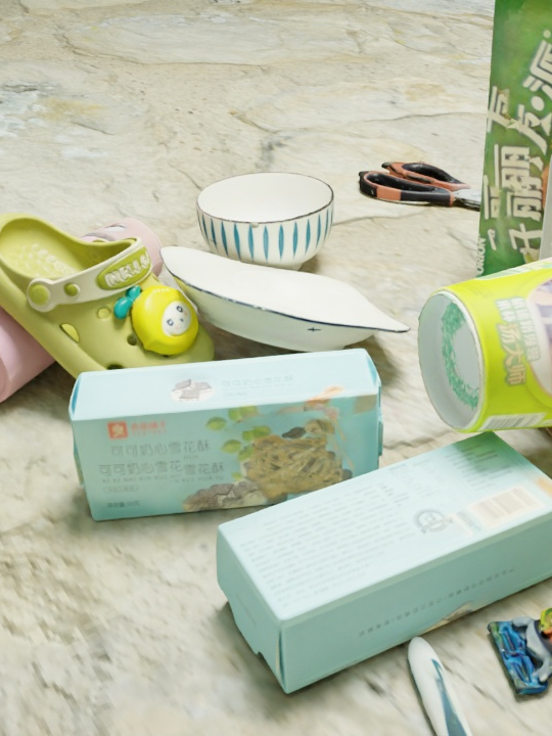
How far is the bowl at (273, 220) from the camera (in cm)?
79.8
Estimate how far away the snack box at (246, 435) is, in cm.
54.9
